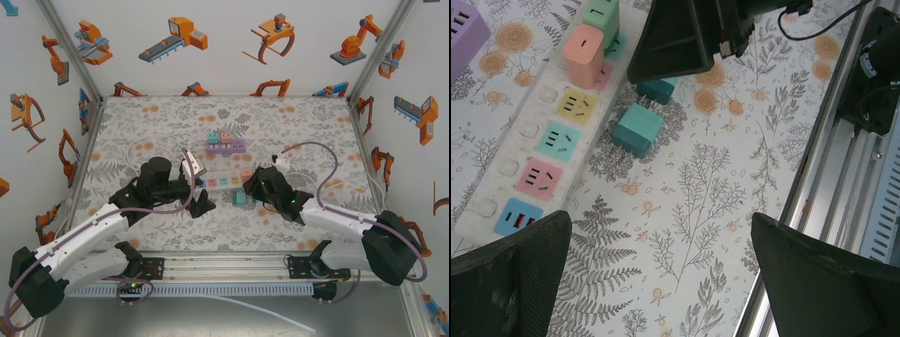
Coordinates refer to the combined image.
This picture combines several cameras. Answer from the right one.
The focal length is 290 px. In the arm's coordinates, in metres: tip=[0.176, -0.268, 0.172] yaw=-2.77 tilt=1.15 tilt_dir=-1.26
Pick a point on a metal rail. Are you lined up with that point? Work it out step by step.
Metal rail: at (863, 150)
Where the gripper would land, going straight down: (641, 241)
Error right in the picture ≈ 0.281 m
Error up in the picture ≈ 0.119 m
Picture right, in the arm's axes = (cos(yaw), sin(yaw)) = (cos(-2.77), sin(-2.77)) = (-0.932, -0.363)
Picture up, in the arm's axes = (-sin(yaw), cos(yaw)) = (0.363, -0.932)
Move = error right · picture right + error up · picture up = 0.281 · (-0.932, -0.363) + 0.119 · (0.363, -0.932) = (-0.219, -0.213) m
New position = tip + move = (0.176, -0.268) + (-0.219, -0.213) = (-0.043, -0.481) m
Distance to move = √((-0.219)² + (-0.213)²) = 0.305 m
Lined up (within 0.02 m)? 0.305 ≥ 0.02, so no
